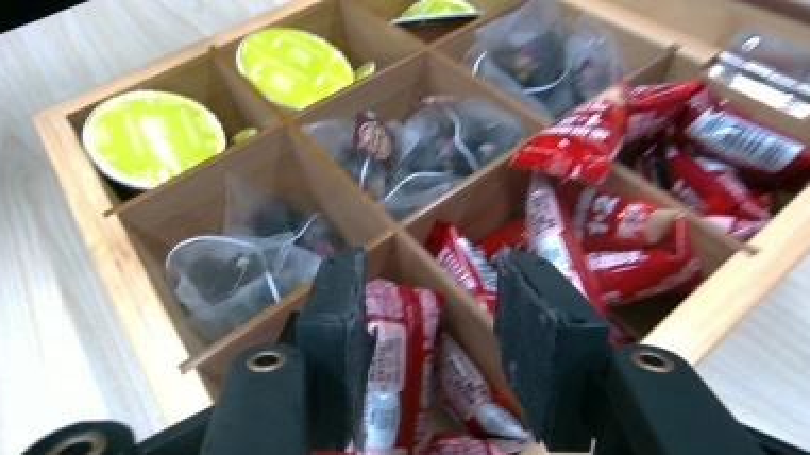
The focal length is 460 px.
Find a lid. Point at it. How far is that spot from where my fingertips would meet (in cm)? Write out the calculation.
Where the fingertips would meet: pixel (428, 290), depth: about 11.2 cm
Lid: pixel (149, 135), depth: about 18.9 cm
Ahead = object depth - fingertip depth = 18.9 - 11.2 = 7.7 cm
Right of the fingertips: about -10.9 cm
Down from the fingertips: about -5.8 cm
Distance = sqrt(ahead^2 + right^2 + down^2) = sqrt(7.7^2 + (-10.9)^2 + (-5.8)^2) = 14.6 cm
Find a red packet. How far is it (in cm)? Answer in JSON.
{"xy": [570, 152], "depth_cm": 13.3}
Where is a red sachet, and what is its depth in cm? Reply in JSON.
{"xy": [777, 162], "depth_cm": 15.8}
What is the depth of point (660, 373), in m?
0.064
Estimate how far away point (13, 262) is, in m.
0.245
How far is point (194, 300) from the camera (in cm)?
14.6
